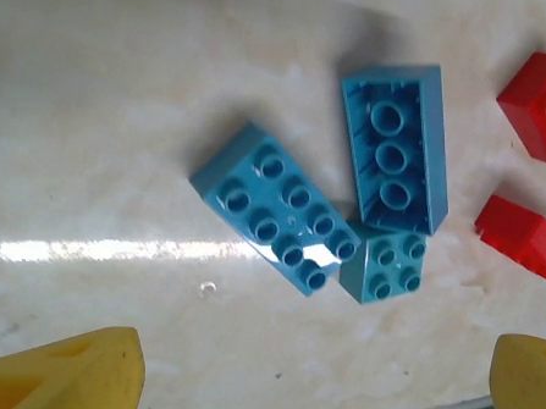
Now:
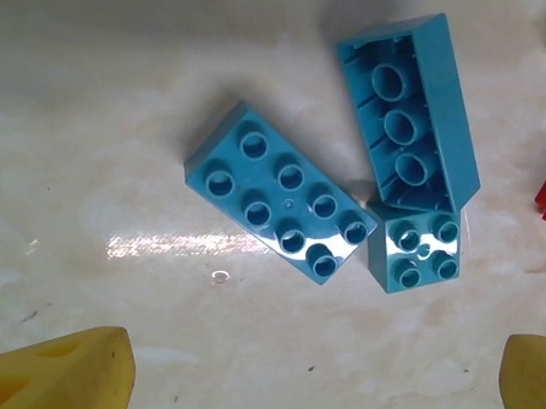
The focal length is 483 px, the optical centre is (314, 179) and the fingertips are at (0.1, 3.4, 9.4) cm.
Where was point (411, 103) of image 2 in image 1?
[404, 138]
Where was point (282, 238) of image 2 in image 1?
[284, 253]
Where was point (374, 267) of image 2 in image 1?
[345, 280]
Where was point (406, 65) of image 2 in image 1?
[408, 106]
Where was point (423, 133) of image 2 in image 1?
[410, 164]
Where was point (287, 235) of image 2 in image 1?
[288, 250]
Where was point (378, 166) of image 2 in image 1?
[362, 189]
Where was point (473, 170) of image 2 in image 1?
[444, 198]
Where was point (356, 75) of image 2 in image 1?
[354, 107]
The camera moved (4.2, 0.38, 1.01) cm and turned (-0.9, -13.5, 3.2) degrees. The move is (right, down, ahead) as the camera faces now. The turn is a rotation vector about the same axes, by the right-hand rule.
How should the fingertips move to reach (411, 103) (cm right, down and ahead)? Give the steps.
Same point in image 1: (404, 138)
Lens distortion: small
Corrected for the turn = (404, 138) rotated by (0.9, 13.5, -3.2) degrees = (527, 118)
Parallax in x = 527 − 411 = 116 px
Pixels from centre = 527 − 314 = 213 px
Depth = (focal length × move right − pixels from centre × move ahead) / parallax = (483 × 4.2 − 213 × 1.01) / 116 = (2028.6 − 215.13) / 116 = 1813.47 / 116 = 15.6 cm
Right of the camera = (x − centre x) × depth / focal length = (411 − 314) × 15.6 / 483 = 3.1 cm
Down from the camera = (y − centre y) × depth / focal length = (103 − 179) × 15.6 / 483 = -2.5 cm
From the fingertips = (right, down, depth) − fingertips = (3.1, -2.5, 15.6) − (0.1, 3.4, 9.4) = (3.0, -5.9, 6.2) cm
Between the fingers? no
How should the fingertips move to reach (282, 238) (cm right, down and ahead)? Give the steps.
Same point in image 1: (284, 253)
Lens distortion: small
Corrected for the turn = (284, 253) rotated by (0.9, 13.5, -3.2) degrees = (403, 245)
Parallax in x = 403 − 282 = 121 px
Pixels from centre = 403 − 314 = 89 px
Depth = (focal length × move right − pixels from centre × move ahead) / parallax = (483 × 4.2 − 89 × 1.01) / 121 = (2028.6 − 89.89) / 121 = 1938.71 / 121 = 16.0 cm
Right of the camera = (x − centre x) × depth / focal length = (282 − 314) × 16.0 / 483 = -1.1 cm
Down from the camera = (y − centre y) × depth / focal length = (238 − 179) × 16.0 / 483 = 2.0 cm
From the fingertips = (right, down, depth) − fingertips = (-1.1, 2.0, 16.0) − (0.1, 3.4, 9.4) = (-1.2, -1.4, 6.6) cm
Between the fingers? no
